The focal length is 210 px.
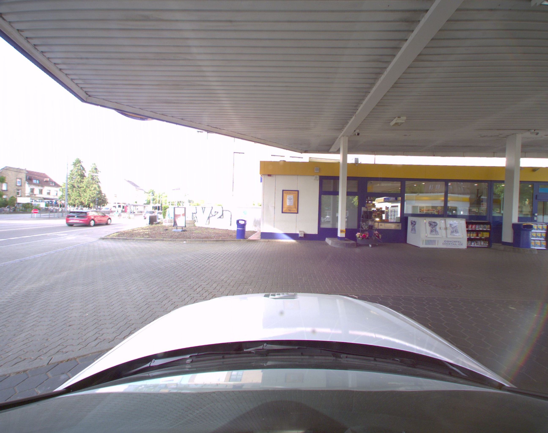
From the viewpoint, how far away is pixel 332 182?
9.44 meters

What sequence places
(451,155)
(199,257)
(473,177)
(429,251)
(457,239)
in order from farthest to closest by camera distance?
(451,155)
(473,177)
(457,239)
(429,251)
(199,257)

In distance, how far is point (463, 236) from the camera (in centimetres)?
823

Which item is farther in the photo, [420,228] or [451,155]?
[451,155]

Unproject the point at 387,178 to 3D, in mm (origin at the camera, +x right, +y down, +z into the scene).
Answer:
(4927, -1606, 9211)

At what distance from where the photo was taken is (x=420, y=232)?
27.2 feet

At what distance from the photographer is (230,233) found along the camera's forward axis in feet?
40.4

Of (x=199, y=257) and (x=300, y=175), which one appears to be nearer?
(x=199, y=257)

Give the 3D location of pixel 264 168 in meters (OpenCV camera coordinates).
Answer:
(-0.61, -2.07, 9.29)

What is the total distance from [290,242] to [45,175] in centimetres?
10314

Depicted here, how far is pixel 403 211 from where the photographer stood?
9.21 m

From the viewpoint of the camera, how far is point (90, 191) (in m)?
63.9

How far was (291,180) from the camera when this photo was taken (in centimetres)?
935

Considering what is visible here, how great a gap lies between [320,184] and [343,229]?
2310mm

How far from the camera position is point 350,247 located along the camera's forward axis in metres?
7.81

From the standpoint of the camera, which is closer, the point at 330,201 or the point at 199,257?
the point at 199,257

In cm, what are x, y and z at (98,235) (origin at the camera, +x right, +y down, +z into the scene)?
(-1154, 130, 1316)

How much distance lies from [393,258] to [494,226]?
21.5 feet

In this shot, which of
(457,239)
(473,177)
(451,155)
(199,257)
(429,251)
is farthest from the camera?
(451,155)

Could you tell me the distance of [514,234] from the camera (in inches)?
313

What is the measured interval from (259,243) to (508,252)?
9420 millimetres

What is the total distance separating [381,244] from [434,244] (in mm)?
1951

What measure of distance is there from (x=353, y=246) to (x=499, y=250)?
5613 millimetres
